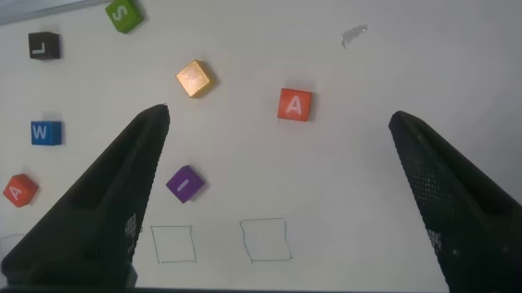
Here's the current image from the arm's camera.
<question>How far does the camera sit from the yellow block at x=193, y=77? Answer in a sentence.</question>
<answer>From the lens, the yellow block at x=193, y=77 is about 31.8 cm away.</answer>
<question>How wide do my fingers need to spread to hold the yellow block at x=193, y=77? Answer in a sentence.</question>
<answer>For the yellow block at x=193, y=77, the width is 3.1 cm.</answer>
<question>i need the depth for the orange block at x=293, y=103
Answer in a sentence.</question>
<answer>Along the camera's viewing axis, the orange block at x=293, y=103 is 30.0 cm out.</answer>
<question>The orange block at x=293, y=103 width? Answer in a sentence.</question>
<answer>The breadth of the orange block at x=293, y=103 is about 3.1 cm.</answer>
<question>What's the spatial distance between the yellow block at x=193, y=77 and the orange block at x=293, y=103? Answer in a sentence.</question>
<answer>The direct distance between the yellow block at x=193, y=77 and the orange block at x=293, y=103 works out to 10.9 cm.</answer>
